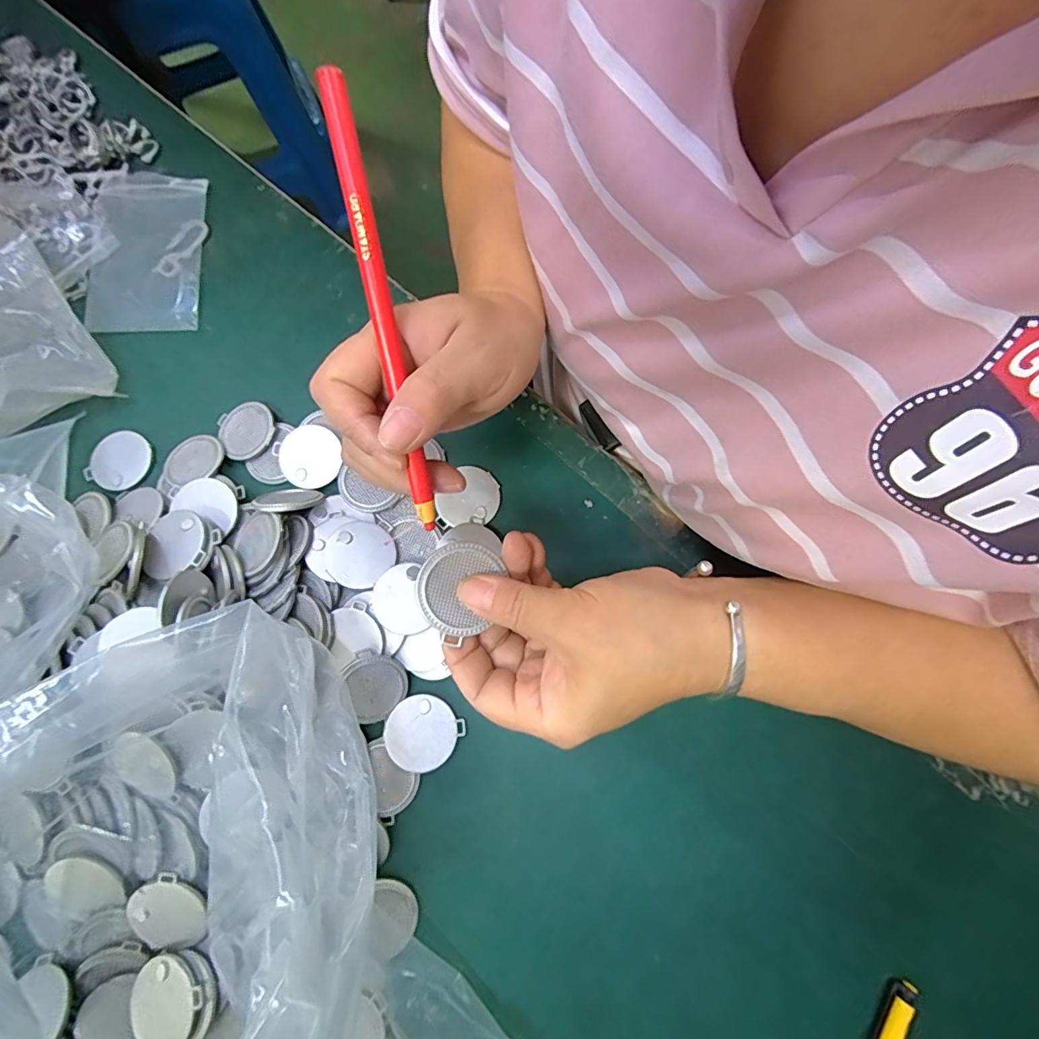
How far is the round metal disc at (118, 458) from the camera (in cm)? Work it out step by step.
Edges: (138, 433), (103, 490)
Physical span parallel to the image plane ≈ 4.5 cm
Apparent span = sqrt((138 - 103)^2 + (490 - 433)^2) = 67 px
Focal length ≈ 510 px
Depth = focal length * physical span / apparent span = 510 * 4.5 / 67 = 34.3 cm
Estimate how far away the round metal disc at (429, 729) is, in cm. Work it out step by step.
Edges: (449, 705), (393, 762)
Physical span parallel to the image plane ≈ 4.6 cm
Apparent span = sqrt((449 - 393)^2 + (762 - 705)^2) = 80 px
Depth = focal length * physical span / apparent span = 510 * 4.6 / 80 = 29.3 cm
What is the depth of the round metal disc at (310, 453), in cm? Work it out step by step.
Edges: (310, 424), (310, 489)
Physical span parallel to the image plane ≈ 4.2 cm
Apparent span = 489 - 424 = 65 px
Depth = focal length * physical span / apparent span = 510 * 4.2 / 65 = 33.0 cm
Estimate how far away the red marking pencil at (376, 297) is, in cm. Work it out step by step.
Edges: (326, 65), (432, 530)
Physical span parallel to the image plane ≈ 18.0 cm
Apparent span = sqrt((432 - 326)^2 + (530 - 65)^2) = 477 px
Depth = focal length * physical span / apparent span = 510 * 18.0 / 477 = 19.2 cm
